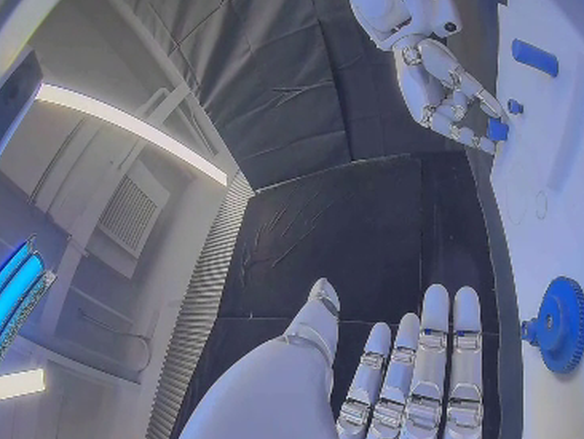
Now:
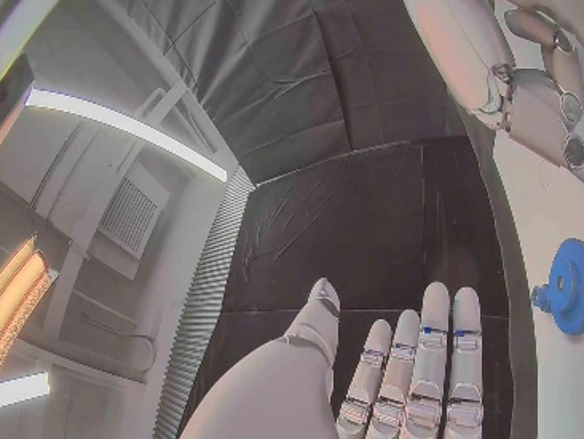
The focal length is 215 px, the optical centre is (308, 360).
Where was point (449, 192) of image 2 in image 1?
[446, 206]
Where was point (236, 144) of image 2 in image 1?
[238, 149]
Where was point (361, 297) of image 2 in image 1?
[356, 308]
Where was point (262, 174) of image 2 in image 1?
[262, 180]
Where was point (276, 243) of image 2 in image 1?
[274, 250]
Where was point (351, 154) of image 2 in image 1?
[351, 164]
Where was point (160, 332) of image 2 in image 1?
[156, 333]
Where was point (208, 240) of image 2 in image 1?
[206, 243]
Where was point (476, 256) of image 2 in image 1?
[471, 271]
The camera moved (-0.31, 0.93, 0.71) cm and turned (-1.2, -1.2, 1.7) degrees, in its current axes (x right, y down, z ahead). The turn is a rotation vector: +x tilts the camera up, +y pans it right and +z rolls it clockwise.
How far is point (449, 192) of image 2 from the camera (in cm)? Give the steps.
Match in image 1: (446, 206)
Lens distortion: too large to triangulate
Depth by eye ≈ 68.7 cm
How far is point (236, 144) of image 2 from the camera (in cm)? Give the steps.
Match in image 1: (238, 149)
Lens distortion: too large to triangulate
Depth by eye ≈ 106.6 cm
